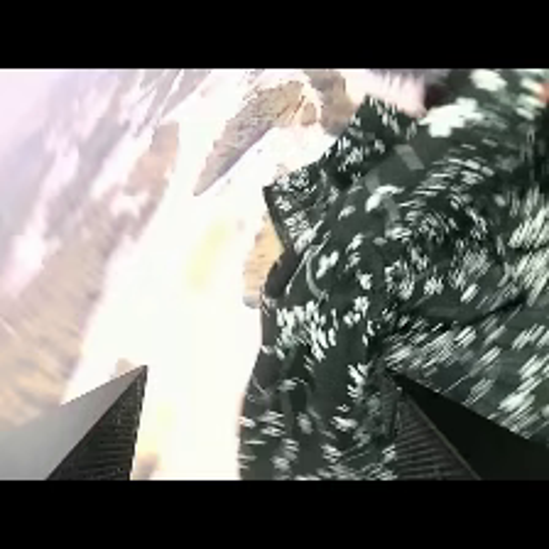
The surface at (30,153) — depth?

20.2 inches

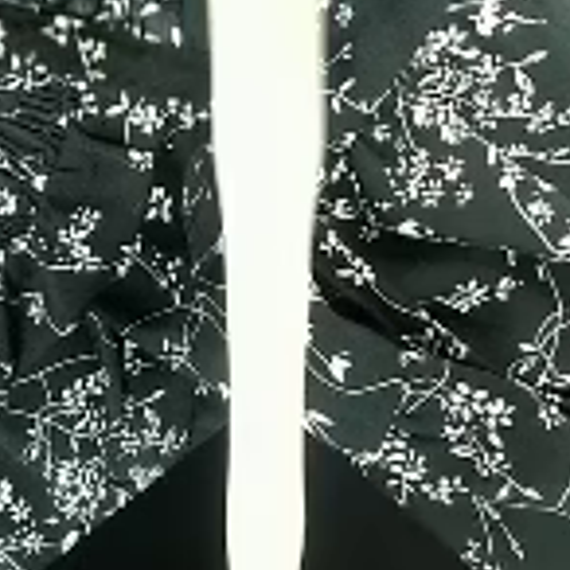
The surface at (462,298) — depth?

9.9 inches

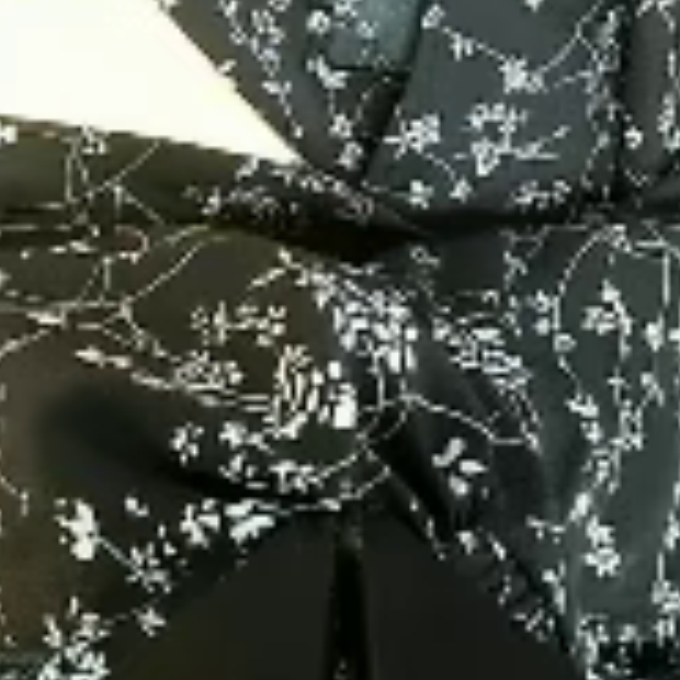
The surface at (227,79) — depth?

12.4 inches

